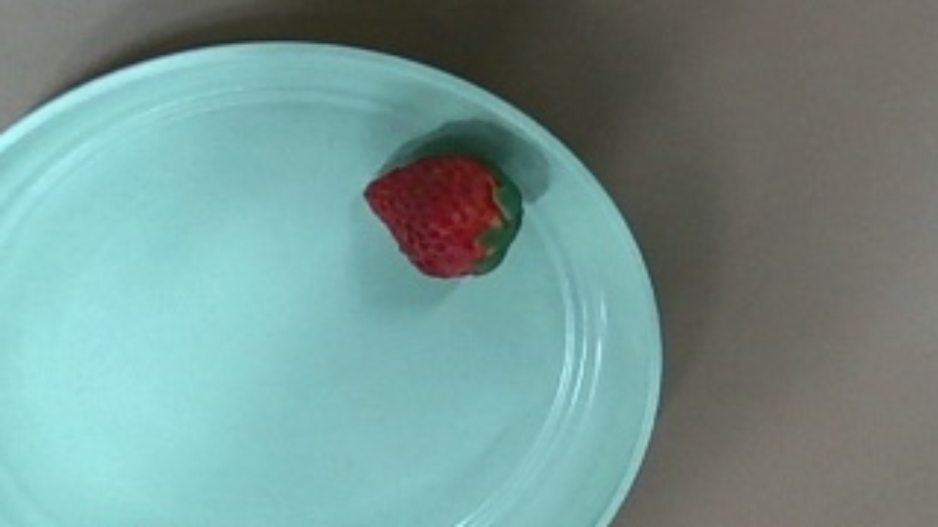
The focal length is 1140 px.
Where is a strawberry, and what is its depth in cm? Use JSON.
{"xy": [447, 215], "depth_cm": 27.4}
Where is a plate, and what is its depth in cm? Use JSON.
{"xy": [168, 417], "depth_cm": 30.7}
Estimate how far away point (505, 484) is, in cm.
33.2
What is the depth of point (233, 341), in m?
0.303
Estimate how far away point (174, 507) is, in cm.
31.6
